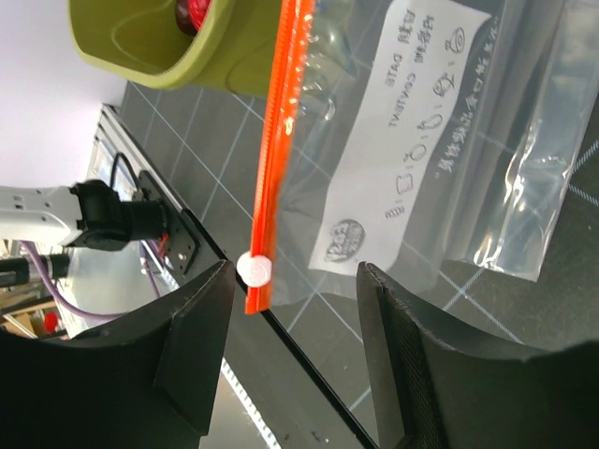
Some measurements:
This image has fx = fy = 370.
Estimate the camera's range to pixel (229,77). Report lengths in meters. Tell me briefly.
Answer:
Pixel (229,77) lies at roughly 0.283 meters from the camera.
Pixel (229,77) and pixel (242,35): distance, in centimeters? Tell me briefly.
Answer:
From pixel (229,77) to pixel (242,35) it is 4.0 centimeters.
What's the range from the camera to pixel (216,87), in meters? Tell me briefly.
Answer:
Along the camera's viewing axis, pixel (216,87) is 0.297 meters out.
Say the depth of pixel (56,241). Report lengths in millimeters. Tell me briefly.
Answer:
Pixel (56,241) lies at roughly 445 millimeters from the camera.
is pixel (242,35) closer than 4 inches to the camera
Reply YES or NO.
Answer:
NO
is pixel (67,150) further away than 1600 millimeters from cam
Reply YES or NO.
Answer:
NO
